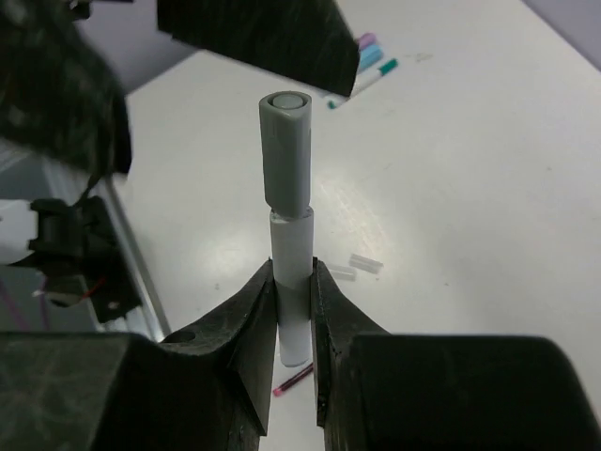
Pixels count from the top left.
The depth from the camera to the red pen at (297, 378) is 0.467 m.
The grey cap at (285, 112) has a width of 0.012 m.
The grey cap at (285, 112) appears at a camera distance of 0.085 m.
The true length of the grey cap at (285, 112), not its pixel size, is 0.034 m.
